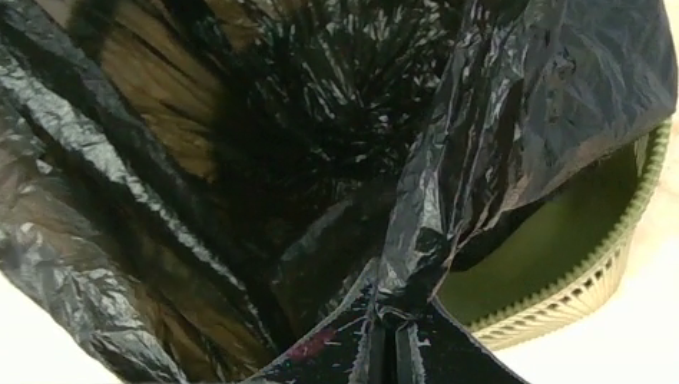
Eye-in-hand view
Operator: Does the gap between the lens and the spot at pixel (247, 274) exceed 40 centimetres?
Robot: No
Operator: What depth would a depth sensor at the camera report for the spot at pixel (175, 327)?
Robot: 17.5 centimetres
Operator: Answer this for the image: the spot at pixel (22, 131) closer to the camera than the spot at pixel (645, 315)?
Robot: Yes
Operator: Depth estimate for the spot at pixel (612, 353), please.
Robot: 43.1 centimetres
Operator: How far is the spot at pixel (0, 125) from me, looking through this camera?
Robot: 18.6 centimetres
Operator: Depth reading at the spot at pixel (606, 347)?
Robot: 43.4 centimetres
